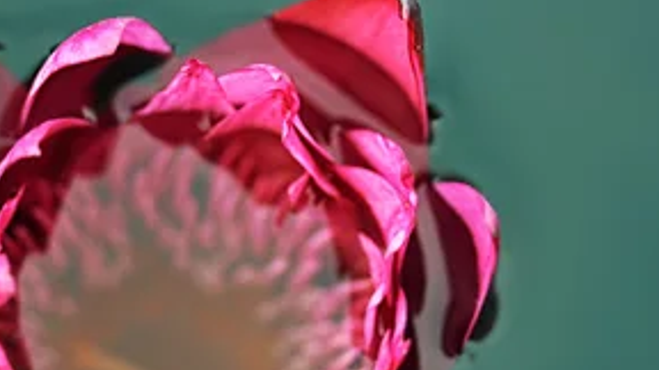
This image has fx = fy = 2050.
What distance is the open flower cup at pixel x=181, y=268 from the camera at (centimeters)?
Roughly 33.9 centimeters.
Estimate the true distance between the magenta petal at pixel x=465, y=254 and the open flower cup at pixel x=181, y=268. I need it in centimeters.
Roughly 5.1 centimeters.
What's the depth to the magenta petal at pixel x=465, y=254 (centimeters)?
Roughly 31.1 centimeters.
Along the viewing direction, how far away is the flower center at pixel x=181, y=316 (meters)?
Roughly 0.339 meters.
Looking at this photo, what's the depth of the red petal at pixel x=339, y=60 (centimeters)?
Roughly 31.2 centimeters.
